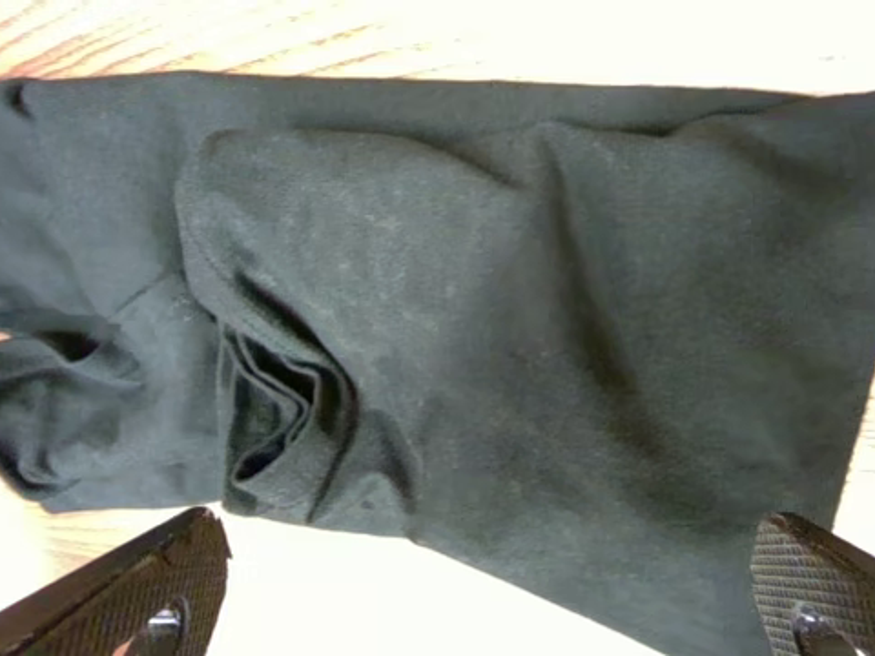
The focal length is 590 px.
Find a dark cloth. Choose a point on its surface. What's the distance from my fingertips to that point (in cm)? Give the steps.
Where the fingertips would meet: pixel (487, 542), depth ≈ 9.5 cm
Dark cloth: pixel (467, 317), depth ≈ 19.3 cm
Ahead = object depth − fingertip depth = 19.3 − 9.5 = 9.8 cm
Right of the fingertips ≈ -0.7 cm
Down from the fingertips ≈ -3.7 cm
Distance = √(ahead² + right² + down²) = √(9.8² + (-0.7)² + (-3.7)²) = 10.5 cm
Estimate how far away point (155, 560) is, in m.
0.076
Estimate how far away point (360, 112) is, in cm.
20.2
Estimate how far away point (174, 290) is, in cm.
23.4
